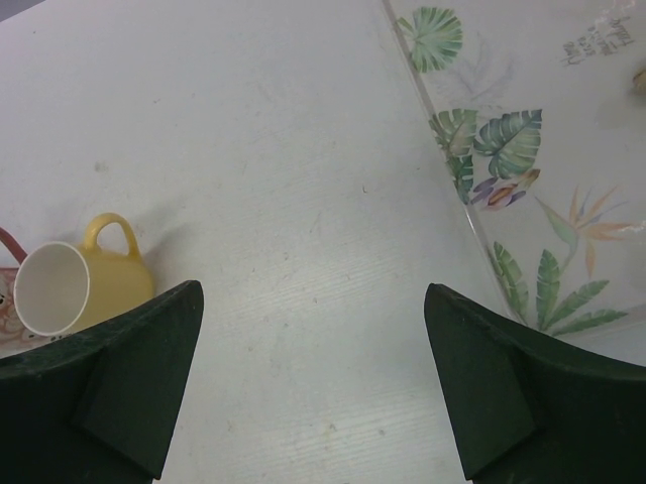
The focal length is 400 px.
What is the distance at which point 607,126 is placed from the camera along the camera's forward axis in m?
0.330

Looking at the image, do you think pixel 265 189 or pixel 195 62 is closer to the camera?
pixel 265 189

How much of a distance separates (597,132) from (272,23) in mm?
334

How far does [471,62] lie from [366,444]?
36.0 centimetres

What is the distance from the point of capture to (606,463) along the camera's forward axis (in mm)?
61

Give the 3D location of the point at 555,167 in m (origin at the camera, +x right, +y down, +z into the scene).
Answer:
(0.200, -0.062, 0.336)

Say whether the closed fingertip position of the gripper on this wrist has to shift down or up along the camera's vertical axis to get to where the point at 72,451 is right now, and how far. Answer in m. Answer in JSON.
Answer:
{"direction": "down", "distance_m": 0.019}

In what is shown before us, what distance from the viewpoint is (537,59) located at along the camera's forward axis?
35.1cm

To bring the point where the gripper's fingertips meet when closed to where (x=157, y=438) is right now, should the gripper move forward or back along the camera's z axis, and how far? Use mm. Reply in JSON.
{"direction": "back", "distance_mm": 41}

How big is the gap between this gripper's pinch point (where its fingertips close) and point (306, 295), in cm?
23.3

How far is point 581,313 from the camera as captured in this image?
0.319m

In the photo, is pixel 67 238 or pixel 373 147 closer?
pixel 373 147

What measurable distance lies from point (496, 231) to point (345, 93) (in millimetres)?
196

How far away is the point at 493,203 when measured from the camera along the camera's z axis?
1.132ft

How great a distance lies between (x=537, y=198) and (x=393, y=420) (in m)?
0.230

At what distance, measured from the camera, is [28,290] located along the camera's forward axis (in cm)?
34.4

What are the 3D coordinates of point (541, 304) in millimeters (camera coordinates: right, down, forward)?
(183, 52, 327)

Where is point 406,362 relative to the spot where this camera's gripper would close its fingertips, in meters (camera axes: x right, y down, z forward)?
(0.078, 0.089, 0.201)

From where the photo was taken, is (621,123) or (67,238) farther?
(67,238)

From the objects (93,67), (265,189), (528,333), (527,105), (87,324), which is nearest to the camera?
(528,333)

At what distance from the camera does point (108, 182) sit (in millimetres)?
452

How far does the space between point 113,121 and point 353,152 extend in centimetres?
29.0

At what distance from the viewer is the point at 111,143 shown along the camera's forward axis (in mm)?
458

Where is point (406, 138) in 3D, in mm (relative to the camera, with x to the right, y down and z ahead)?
(81, -97, 376)

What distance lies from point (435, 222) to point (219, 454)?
0.987 feet

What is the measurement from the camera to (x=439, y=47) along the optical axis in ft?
1.230

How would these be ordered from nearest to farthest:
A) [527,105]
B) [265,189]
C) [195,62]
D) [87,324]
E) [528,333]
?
[528,333] < [87,324] < [527,105] < [265,189] < [195,62]
